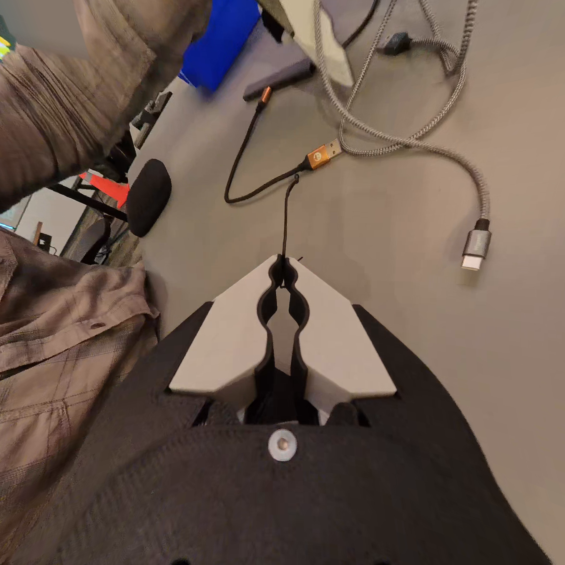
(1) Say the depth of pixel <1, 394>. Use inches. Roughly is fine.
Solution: Depth: 7 inches.
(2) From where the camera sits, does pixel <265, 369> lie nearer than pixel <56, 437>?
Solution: Yes
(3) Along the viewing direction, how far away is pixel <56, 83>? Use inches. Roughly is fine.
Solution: I'd estimate 11 inches.
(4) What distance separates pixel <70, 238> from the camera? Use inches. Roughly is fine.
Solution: I'd estimate 164 inches.
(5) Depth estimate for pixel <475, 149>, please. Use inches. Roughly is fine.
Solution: About 6 inches.
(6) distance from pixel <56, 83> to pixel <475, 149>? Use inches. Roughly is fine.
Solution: They're about 17 inches apart.
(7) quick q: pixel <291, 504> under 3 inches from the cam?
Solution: Yes
